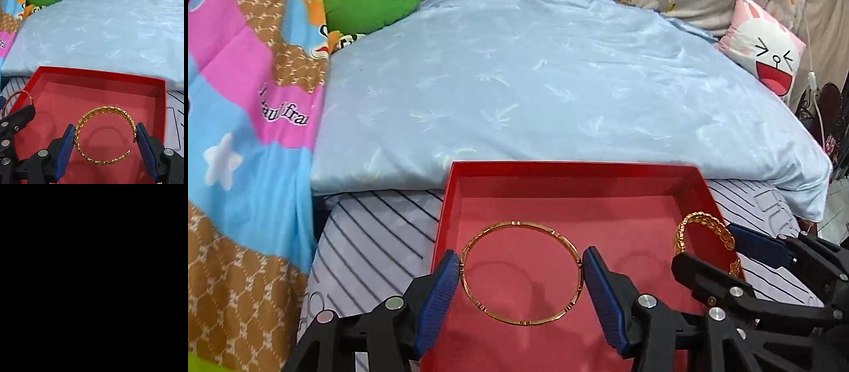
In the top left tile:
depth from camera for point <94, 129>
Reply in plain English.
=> Its depth is about 20.9 cm.
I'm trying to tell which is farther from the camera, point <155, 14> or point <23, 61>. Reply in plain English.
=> Point <155, 14> is the more distant one.
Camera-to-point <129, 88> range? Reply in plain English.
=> Depth: 22.3 cm.
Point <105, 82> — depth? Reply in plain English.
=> It's 23.3 cm away.
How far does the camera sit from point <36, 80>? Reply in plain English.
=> It's roughly 26.0 cm from the lens.
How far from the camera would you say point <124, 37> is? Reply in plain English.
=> Its depth is about 29.2 cm.
